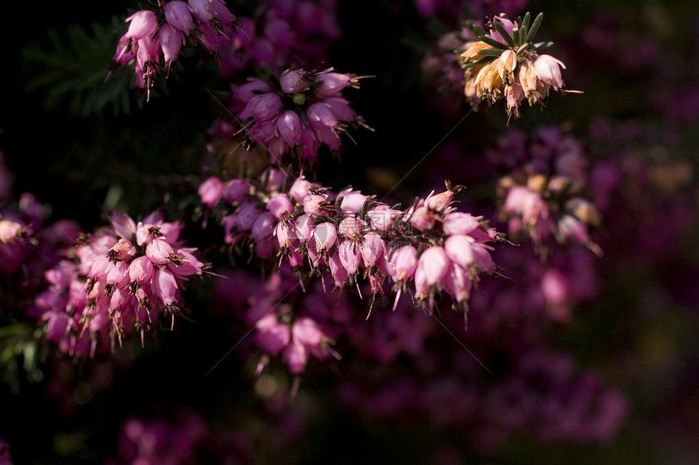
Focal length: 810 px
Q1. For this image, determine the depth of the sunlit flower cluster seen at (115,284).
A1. about 12.4 cm

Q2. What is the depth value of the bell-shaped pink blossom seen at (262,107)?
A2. about 12.7 cm

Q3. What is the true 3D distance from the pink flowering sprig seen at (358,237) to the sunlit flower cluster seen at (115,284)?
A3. about 3.9 cm

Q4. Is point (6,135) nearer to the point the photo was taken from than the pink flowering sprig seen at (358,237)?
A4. no

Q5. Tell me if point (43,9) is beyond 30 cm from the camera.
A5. no

